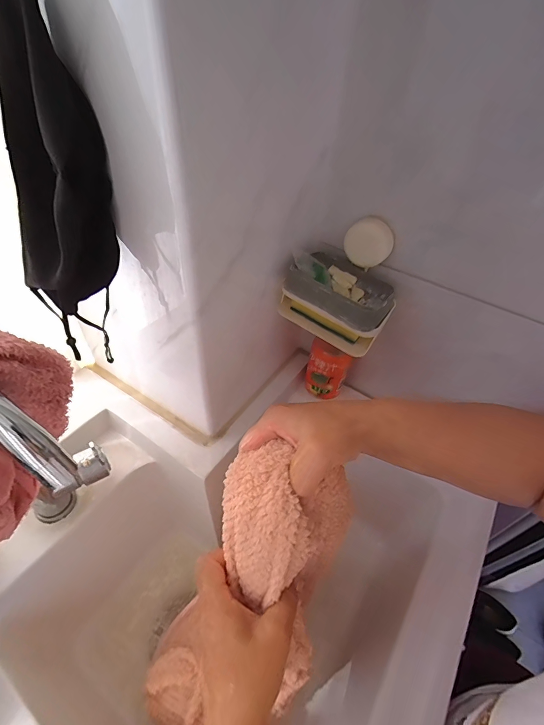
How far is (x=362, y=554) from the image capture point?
23.78 inches

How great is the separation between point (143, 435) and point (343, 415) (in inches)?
12.62

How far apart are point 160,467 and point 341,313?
0.328 meters

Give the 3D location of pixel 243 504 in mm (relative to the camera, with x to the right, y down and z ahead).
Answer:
(-21, 107, 267)

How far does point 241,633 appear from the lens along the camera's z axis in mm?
251

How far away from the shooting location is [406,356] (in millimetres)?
501

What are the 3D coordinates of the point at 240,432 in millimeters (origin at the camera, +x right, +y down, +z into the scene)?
(-44, 97, 494)

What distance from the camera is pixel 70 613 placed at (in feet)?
1.553

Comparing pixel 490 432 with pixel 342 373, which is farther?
pixel 342 373

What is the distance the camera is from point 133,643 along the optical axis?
19.17 inches

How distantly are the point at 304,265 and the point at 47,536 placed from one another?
439mm

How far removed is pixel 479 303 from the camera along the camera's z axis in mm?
394

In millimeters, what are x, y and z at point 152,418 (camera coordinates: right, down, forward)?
(-170, 80, 506)

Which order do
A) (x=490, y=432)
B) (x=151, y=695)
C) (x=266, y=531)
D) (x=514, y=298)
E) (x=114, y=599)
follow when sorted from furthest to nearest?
(x=114, y=599), (x=151, y=695), (x=514, y=298), (x=490, y=432), (x=266, y=531)

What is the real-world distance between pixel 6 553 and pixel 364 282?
0.526m

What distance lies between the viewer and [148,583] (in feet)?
1.726

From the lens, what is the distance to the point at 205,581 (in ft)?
0.902

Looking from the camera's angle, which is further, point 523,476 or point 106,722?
point 106,722

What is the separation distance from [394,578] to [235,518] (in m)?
0.332

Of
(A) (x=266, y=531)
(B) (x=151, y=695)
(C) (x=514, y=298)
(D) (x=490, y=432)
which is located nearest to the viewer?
(A) (x=266, y=531)

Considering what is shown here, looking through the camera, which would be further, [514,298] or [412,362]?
[412,362]

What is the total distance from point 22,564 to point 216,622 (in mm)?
282

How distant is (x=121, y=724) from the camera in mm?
425
